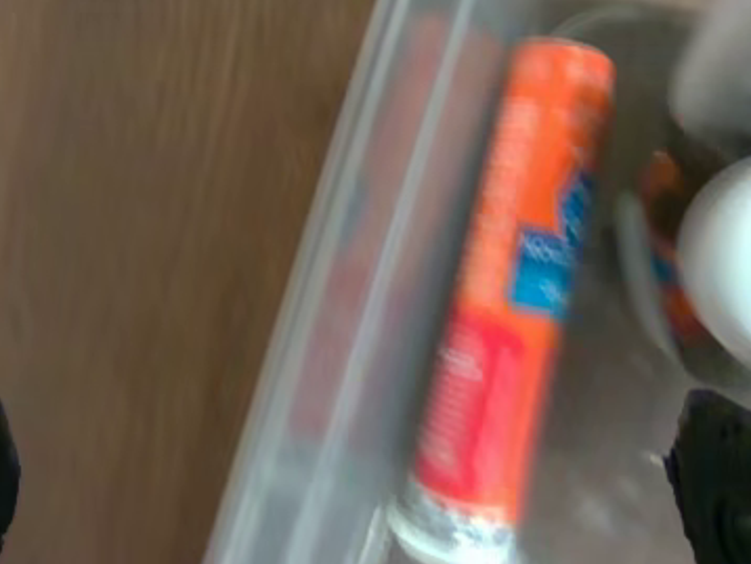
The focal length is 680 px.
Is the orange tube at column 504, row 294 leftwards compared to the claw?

nope

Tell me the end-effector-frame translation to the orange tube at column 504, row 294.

right 4.1 centimeters / down 3.0 centimeters / forward 7.6 centimeters

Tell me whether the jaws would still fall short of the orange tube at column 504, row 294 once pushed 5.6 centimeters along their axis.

yep

